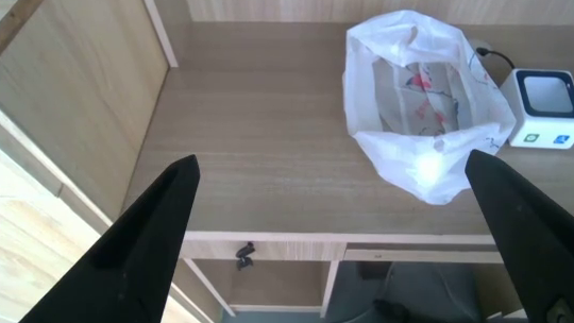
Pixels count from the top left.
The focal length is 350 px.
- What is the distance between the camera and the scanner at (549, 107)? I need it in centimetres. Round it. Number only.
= 51
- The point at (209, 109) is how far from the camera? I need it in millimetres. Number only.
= 599
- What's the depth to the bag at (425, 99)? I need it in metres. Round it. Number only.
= 0.60
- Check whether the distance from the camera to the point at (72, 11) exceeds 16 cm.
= yes
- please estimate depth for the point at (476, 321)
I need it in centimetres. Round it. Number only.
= 102
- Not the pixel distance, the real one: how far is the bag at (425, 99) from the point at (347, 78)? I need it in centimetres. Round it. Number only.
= 16
